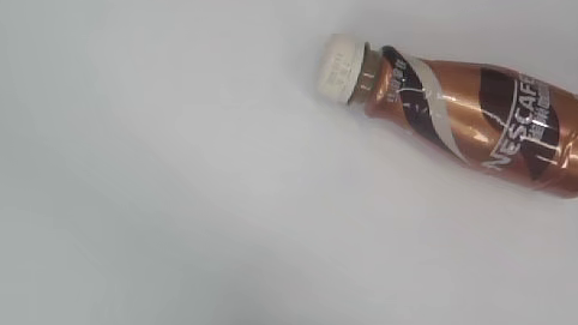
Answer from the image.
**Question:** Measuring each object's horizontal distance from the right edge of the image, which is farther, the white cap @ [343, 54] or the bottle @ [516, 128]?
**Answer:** the white cap

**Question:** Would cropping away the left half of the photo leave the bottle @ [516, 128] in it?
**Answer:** yes

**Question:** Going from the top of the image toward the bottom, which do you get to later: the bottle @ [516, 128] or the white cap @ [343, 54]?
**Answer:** the bottle

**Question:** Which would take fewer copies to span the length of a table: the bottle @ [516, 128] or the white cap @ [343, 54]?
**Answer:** the bottle

